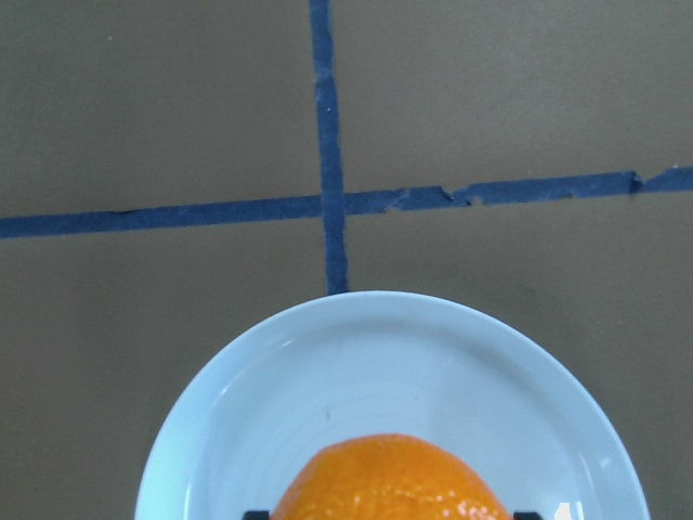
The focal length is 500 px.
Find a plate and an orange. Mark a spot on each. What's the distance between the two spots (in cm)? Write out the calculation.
Plate: at (350, 365), depth: about 20.1 cm
Orange: at (376, 477), depth: about 16.1 cm
Offset across the image: about 2.9 cm
Depth offset = 20.1 - 16.1 = 4.0 cm
Distance = sqrt(offset across the image^2 + depth offset^2) = sqrt(2.9^2 + 4.0^2) = 4.9 cm
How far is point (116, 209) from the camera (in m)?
0.227
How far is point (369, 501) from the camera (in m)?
0.152
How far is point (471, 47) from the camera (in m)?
0.221
